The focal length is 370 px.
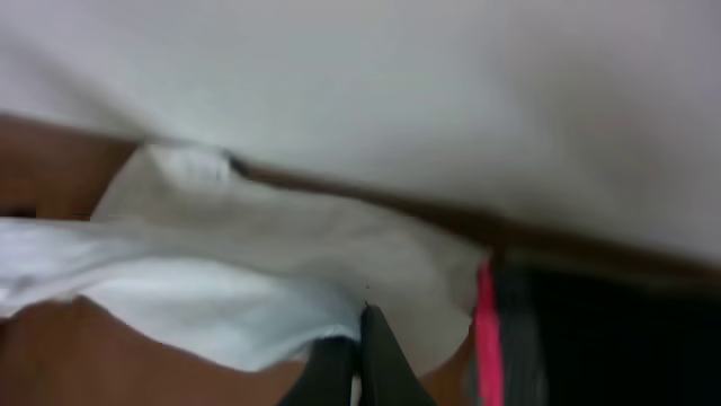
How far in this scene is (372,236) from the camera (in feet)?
1.660

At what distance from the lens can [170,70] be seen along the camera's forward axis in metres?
0.428

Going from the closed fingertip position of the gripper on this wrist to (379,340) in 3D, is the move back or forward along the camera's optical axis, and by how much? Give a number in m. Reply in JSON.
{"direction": "back", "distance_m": 0.021}

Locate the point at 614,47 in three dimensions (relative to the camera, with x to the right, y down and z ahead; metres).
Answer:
(0.179, -0.106, 0.251)

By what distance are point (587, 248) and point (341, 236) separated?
0.317 metres

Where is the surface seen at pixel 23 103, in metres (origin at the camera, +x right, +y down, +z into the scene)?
(-0.590, -0.173, 0.640)

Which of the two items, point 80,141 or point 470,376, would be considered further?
point 80,141

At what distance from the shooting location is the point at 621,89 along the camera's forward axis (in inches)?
10.88

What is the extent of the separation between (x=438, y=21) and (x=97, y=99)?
528 mm

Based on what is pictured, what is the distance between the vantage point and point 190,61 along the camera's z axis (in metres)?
0.402

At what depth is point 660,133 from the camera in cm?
29.9

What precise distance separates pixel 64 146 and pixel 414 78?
0.687 metres

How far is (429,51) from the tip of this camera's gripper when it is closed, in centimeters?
26.6

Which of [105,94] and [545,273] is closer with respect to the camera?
[545,273]

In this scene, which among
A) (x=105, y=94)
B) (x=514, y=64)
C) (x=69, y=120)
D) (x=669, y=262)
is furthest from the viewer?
(x=69, y=120)

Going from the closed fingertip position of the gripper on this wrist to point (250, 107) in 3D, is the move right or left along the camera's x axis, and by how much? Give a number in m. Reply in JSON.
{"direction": "left", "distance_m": 0.130}

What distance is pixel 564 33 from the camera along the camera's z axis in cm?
25.3

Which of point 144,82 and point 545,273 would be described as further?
point 144,82

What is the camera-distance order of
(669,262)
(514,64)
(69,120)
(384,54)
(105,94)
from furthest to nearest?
(69,120)
(105,94)
(669,262)
(384,54)
(514,64)

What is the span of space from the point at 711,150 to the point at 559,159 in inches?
4.34

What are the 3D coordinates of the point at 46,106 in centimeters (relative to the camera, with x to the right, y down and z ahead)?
(-53.2, -16.2, 62.0)

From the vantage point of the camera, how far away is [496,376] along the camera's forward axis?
1.045ft

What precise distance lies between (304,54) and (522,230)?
34.9cm

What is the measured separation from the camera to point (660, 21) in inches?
9.01

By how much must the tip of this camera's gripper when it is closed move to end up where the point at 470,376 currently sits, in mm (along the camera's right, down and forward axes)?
(123, 155, 301)

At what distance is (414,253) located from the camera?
1.589 ft

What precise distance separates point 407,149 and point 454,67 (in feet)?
0.427
